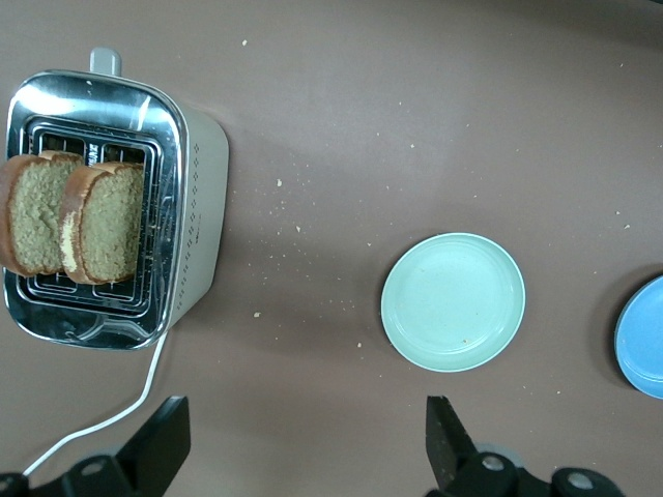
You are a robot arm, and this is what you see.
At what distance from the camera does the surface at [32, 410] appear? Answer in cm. 58.3 cm, roughly.
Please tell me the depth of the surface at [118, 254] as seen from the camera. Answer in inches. It's roughly 14.0 in from the lens.
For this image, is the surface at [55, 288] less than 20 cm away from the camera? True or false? False.
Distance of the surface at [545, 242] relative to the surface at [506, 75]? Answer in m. Around 0.231 m.
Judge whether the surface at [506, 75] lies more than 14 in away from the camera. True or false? True.
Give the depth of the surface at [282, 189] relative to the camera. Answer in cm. The surface at [282, 189] sits about 53.3 cm away.
